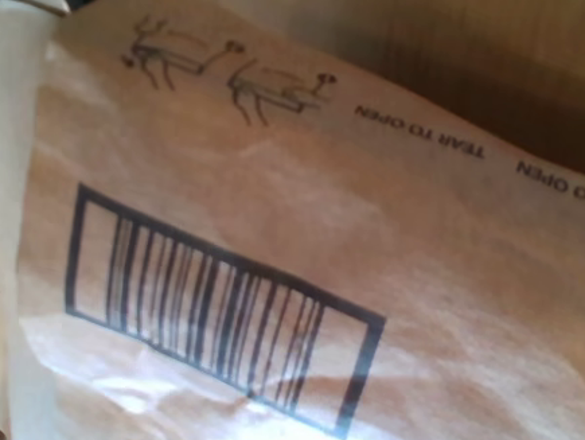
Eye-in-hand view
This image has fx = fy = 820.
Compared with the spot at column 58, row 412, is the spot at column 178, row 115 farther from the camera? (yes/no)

no

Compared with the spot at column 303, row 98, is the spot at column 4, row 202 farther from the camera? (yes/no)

yes

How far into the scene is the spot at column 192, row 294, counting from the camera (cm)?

18 cm

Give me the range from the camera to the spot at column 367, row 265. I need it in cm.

17 cm

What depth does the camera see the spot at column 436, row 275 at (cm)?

16 cm

